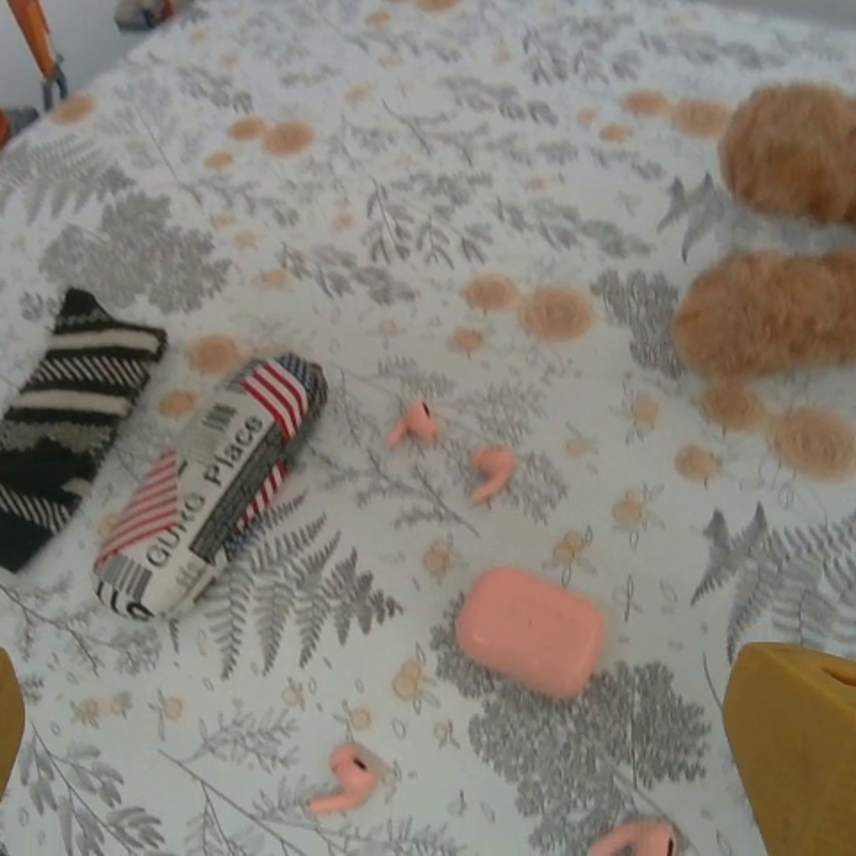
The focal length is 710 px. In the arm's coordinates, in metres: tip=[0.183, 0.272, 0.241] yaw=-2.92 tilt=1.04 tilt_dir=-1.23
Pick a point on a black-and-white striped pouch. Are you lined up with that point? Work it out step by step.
Black-and-white striped pouch: at (52, 430)
Going straight down, the gripper lands at: (478, 808)
Gap right in the picture ≈ -0.229 m
Gap up in the picture ≈ 0.195 m
Picture right, in the arm's axes = (cos(yaw), sin(yaw)) = (cos(-2.92), sin(-2.92)) = (-0.976, -0.220)
Picture up, in the arm's axes = (-sin(yaw), cos(yaw)) = (0.220, -0.976)
Move = gap right × picture right + gap up × picture up = -0.229 × (-0.976, -0.220) + 0.195 × (0.220, -0.976) = (0.266, -0.140) m
Goal = tip + move = (0.183, 0.272) + (0.266, -0.140) = (0.449, 0.132) m
Length of the move = √(0.266² + (-0.140)²) = 0.301 m
Lined up (within 0.02 m)? 0.301 ≥ 0.02, so no
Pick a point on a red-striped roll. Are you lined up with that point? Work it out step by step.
Red-striped roll: at (211, 487)
Going straight down, the gripper lands at: (478, 808)
Gap right in the picture ≈ -0.117 m
Gap up in the picture ≈ 0.138 m
Picture right, in the arm's axes = (cos(yaw), sin(yaw)) = (cos(-2.92), sin(-2.92)) = (-0.976, -0.220)
Picture up, in the arm's axes = (-sin(yaw), cos(yaw)) = (0.220, -0.976)
Move = gap right × picture right + gap up × picture up = -0.117 × (-0.976, -0.220) + 0.138 × (0.220, -0.976) = (0.145, -0.109) m
Goal = tip + move = (0.183, 0.272) + (0.145, -0.109) = (0.328, 0.163) m
Length of the move = √(0.145² + (-0.109)²) = 0.181 m
Lined up (within 0.02 m)? 0.181 ≥ 0.02, so no
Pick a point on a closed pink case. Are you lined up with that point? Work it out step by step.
Closed pink case: at (528, 628)
Going straight down, the gripper lands at: (478, 808)
Gap right in the picture ≈ 0.027 m
Gap up in the picture ≈ 0.067 m
Picture right, in the arm's axes = (cos(yaw), sin(yaw)) = (cos(-2.92), sin(-2.92)) = (-0.976, -0.220)
Picture up, in the arm's axes = (-sin(yaw), cos(yaw)) = (0.220, -0.976)
Move = gap right × picture right + gap up × picture up = 0.027 × (-0.976, -0.220) + 0.067 × (0.220, -0.976) = (-0.012, -0.071) m
Goal = tip + move = (0.183, 0.272) + (-0.012, -0.071) = (0.171, 0.201) m
Length of the move = √((-0.012)² + (-0.071)²) = 0.072 m
Lined up (within 0.02 m)? 0.072 ≥ 0.02, so no
